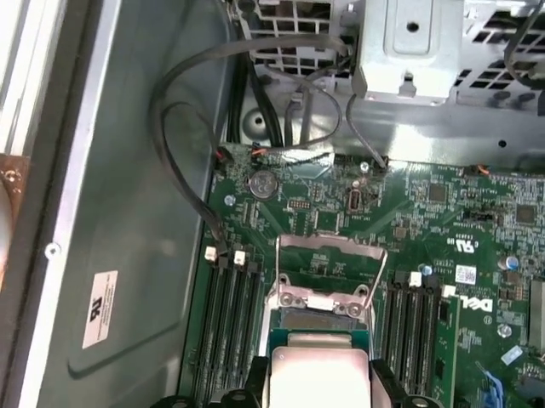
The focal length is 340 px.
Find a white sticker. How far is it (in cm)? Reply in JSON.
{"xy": [103, 308], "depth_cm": 14.2}
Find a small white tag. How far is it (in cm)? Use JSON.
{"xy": [465, 274], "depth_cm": 22.6}
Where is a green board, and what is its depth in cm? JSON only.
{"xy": [444, 221], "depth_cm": 23.2}
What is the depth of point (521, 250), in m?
0.224
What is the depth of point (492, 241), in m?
0.227
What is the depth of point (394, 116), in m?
0.261
